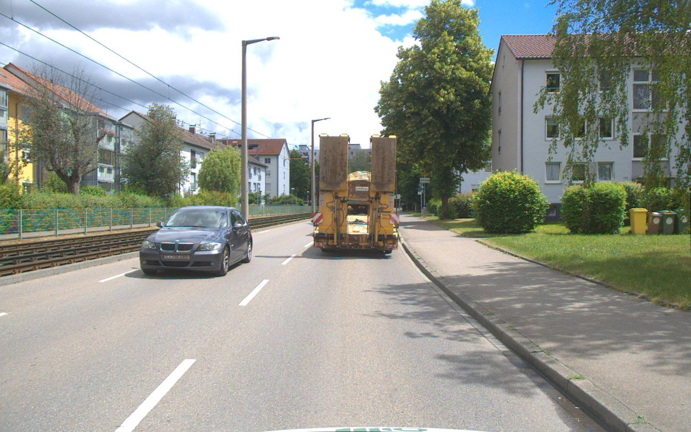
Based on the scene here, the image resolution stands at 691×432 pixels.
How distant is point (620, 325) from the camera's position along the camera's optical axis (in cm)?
692

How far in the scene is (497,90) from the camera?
41798 mm

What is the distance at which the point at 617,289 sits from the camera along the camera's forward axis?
9.65 metres

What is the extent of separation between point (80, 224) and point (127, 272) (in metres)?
22.2

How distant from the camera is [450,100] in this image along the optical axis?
4527 cm

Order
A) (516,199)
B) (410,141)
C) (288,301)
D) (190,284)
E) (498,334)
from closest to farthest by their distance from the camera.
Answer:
(498,334)
(288,301)
(190,284)
(516,199)
(410,141)

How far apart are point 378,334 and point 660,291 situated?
15.9 ft

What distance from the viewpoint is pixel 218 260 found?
12281mm

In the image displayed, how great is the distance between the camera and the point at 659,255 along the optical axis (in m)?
13.1

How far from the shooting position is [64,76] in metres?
32.1

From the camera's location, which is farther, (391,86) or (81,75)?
(391,86)

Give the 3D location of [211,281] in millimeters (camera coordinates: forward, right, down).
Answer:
(11043, -2646, 1252)

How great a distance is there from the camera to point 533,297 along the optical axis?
9025mm

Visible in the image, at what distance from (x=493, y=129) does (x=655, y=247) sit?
1131 inches

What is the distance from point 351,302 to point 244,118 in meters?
22.6

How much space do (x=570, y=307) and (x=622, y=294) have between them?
152 centimetres

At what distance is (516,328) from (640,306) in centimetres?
237

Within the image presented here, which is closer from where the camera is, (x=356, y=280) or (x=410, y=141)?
(x=356, y=280)

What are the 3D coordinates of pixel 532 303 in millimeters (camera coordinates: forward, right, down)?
(8505, 2654, 1271)

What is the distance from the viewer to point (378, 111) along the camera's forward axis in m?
47.1

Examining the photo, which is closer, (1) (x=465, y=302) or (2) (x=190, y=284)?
(1) (x=465, y=302)

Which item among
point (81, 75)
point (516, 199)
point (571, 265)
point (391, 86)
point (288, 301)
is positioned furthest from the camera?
point (391, 86)

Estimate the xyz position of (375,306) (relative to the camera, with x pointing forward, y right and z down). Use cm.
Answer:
(889, 38, 137)
